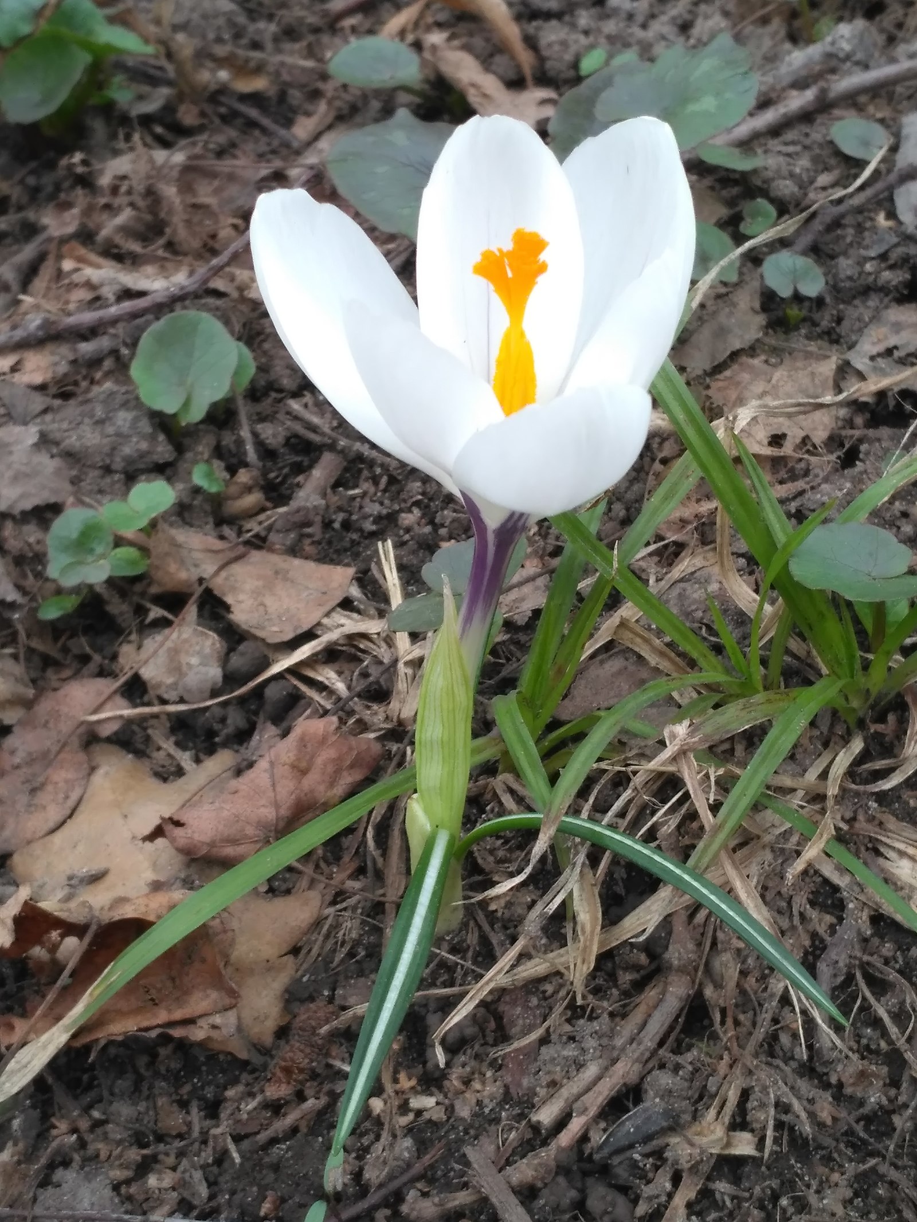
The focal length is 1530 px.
What's the minimum gripper opening that fits around the white crocus flower in inches? Digits only. -> 2.1
Give me the width of the green bud sheath, please. Answer in inches. Digits only. -> 0.3
Quick check: how far is the curved grass blade at pixel [684, 885] from the orange pistil at pixel [515, 299] in inches? Digits only. -> 3.2
